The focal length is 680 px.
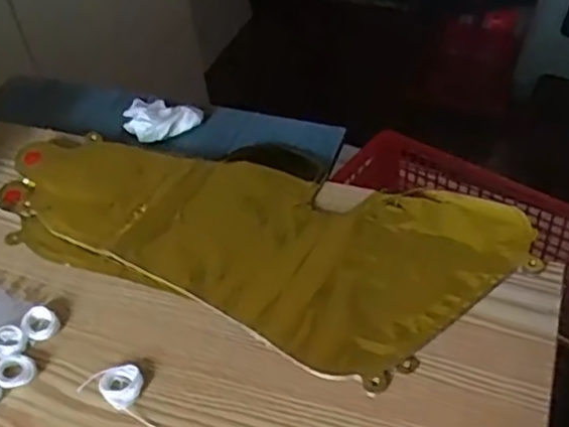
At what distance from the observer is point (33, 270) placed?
55.5 centimetres

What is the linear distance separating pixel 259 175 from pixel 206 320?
0.159m

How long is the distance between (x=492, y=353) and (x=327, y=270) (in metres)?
0.132

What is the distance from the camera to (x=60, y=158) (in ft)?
2.100

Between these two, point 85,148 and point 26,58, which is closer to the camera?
point 85,148

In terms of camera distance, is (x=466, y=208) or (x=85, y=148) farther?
(x=85, y=148)

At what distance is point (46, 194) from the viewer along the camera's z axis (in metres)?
0.610

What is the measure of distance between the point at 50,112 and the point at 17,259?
8.76 inches

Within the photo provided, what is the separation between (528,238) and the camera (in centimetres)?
53.4

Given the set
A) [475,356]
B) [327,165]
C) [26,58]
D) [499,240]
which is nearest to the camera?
[475,356]

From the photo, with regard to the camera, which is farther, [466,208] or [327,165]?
[327,165]

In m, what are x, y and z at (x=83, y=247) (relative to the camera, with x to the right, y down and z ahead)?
(-0.169, 0.028, 0.566)

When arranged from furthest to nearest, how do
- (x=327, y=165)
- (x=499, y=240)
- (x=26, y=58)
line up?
1. (x=26, y=58)
2. (x=327, y=165)
3. (x=499, y=240)

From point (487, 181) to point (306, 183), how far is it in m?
0.526

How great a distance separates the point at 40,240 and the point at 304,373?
0.263 metres

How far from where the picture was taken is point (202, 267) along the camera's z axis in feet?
1.736

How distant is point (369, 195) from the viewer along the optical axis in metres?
0.578

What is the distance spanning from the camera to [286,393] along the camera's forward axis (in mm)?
459

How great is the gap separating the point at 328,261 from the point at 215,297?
9.1 centimetres

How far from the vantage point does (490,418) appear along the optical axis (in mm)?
434

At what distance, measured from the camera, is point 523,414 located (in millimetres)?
434

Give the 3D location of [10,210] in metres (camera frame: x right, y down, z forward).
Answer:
(-0.246, -0.002, 0.606)

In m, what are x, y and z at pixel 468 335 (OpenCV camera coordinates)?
(0.130, 0.087, 0.478)
